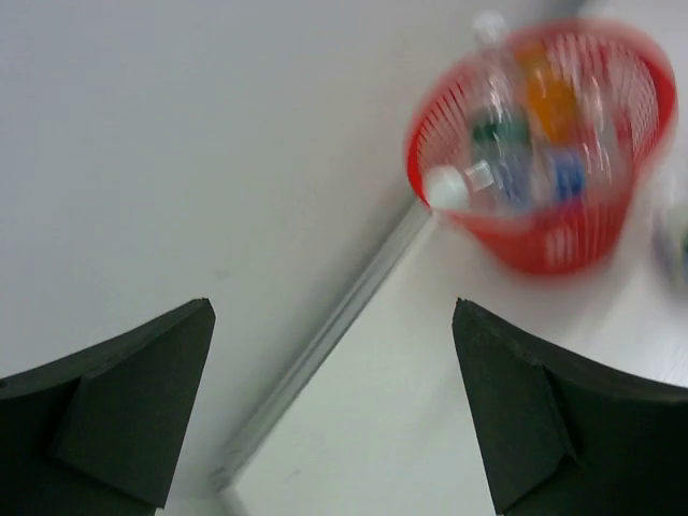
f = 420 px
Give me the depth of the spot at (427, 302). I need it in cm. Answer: 62.9 cm
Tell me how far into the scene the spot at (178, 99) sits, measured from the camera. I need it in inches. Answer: 18.3 in
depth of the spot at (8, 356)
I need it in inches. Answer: 18.3 in
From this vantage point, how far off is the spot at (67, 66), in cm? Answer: 39.3 cm
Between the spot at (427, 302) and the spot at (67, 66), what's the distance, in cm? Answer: 51.3 cm
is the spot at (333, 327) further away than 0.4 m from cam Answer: Yep
